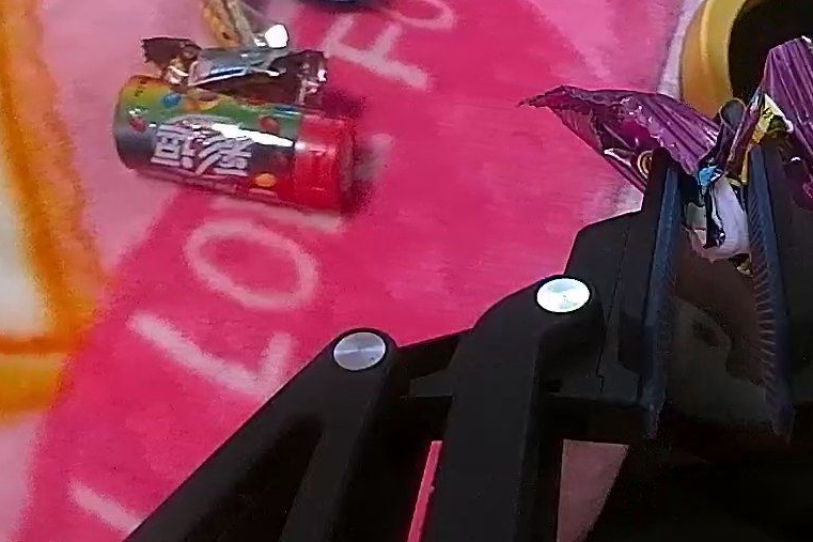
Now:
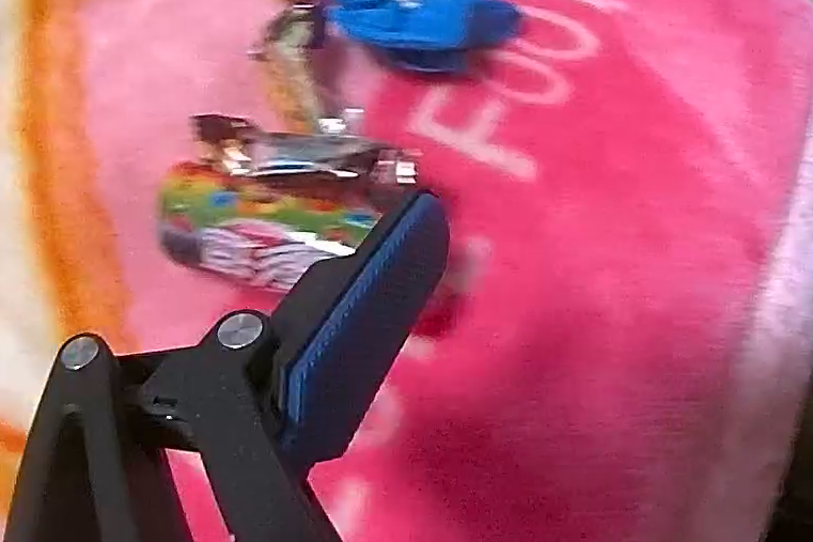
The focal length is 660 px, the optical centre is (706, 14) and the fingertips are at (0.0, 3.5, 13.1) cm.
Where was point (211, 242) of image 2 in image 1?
[162, 137]
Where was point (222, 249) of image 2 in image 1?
[171, 143]
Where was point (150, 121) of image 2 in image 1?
[102, 51]
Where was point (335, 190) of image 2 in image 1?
[266, 90]
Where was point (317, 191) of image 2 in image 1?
[251, 91]
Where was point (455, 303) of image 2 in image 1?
[363, 187]
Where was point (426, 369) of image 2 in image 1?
[339, 240]
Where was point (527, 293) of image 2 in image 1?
[423, 179]
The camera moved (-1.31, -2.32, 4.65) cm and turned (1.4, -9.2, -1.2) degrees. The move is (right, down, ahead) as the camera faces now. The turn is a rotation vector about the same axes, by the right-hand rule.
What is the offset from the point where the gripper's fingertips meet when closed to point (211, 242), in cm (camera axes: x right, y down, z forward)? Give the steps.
Match in image 1: (162, 137)
Lens distortion: too large to triangulate
Depth: about 14.0 cm
Right of the camera: about -14.1 cm
Down from the camera: about 6.5 cm
From the fingertips = (right, down, depth) - fingertips = (-14.1, 6.5, 14.0) - (0.0, 3.5, 13.1) = (-14.1, 3.0, 0.9) cm
Is that point where the fingertips would close? no
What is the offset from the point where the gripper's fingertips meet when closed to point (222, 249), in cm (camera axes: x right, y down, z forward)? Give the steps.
Match in image 1: (171, 143)
Lens distortion: too large to triangulate
Depth: about 14.1 cm
Right of the camera: about -13.7 cm
Down from the camera: about 6.7 cm
From the fingertips = (right, down, depth) - fingertips = (-13.7, 6.7, 14.1) - (0.0, 3.5, 13.1) = (-13.7, 3.2, 1.0) cm
Is that point where the fingertips would close? no
